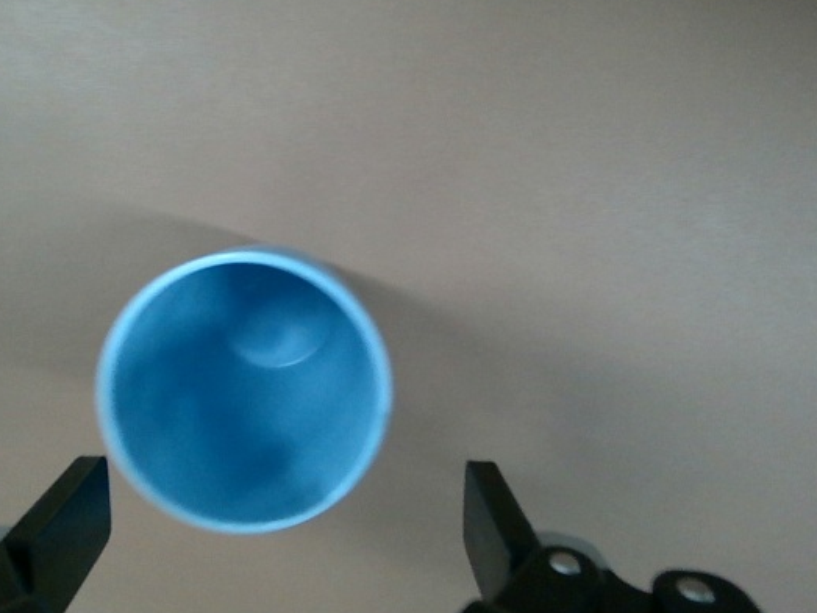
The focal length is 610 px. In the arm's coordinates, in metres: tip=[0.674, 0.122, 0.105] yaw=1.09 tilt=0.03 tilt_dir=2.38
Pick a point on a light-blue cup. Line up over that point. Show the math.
Light-blue cup: at (242, 391)
Going straight down, the gripper lands at: (302, 383)
Error right in the image ≈ -0.024 m
Error up in the image ≈ -0.002 m
Image right, in the arm's axes = (cos(yaw), sin(yaw)) = (cos(1.09), sin(1.09)) = (0.462, 0.887)
Image up, in the arm's axes = (-sin(yaw), cos(yaw)) = (-0.887, 0.462)
Move = error right × image right + error up × image up = -0.024 × (0.462, 0.887) + (-0.002) × (-0.887, 0.462) = (-0.009, -0.022) m
Goal = tip + move = (0.674, 0.122) + (-0.009, -0.022) = (0.665, 0.100) m
Length of the move = √((-0.009)² + (-0.022)²) = 0.024 m
Lined up already (within 0.02 m)? 0.024 ≥ 0.02, so no
